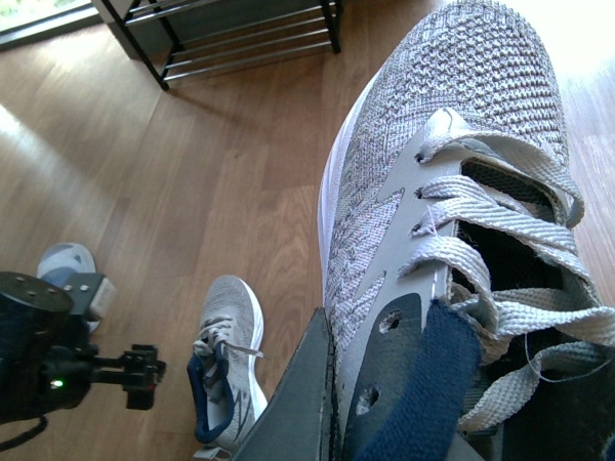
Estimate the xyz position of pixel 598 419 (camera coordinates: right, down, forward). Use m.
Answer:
(0.062, 0.041, 0.087)

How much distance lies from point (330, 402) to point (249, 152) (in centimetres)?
83.3

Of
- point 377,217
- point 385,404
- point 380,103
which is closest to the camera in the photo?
point 385,404

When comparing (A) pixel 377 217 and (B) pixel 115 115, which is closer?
(A) pixel 377 217

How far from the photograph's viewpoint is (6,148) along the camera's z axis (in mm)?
1195

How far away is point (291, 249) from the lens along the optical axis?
0.70 metres

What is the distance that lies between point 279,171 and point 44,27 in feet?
4.41

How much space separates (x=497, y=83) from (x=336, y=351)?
0.10 metres

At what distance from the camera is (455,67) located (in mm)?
139

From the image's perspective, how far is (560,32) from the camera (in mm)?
798

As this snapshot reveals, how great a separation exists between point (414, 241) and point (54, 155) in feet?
4.11

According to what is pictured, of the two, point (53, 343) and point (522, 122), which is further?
point (53, 343)

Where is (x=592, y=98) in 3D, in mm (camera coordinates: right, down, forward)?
(483, -223, 687)

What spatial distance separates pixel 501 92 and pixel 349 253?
0.256 feet

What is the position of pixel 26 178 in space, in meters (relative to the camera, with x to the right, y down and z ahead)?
(-0.750, -0.138, 1.072)

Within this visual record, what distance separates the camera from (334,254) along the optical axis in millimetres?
113

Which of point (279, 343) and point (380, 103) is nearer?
point (380, 103)

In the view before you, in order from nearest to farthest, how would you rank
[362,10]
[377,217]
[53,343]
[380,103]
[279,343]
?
[377,217], [380,103], [53,343], [279,343], [362,10]

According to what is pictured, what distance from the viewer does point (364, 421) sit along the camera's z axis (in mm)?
67

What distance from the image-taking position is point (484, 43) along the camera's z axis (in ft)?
0.47

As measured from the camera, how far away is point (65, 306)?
312 mm

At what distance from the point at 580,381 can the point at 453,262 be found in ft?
0.15

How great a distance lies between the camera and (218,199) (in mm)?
819
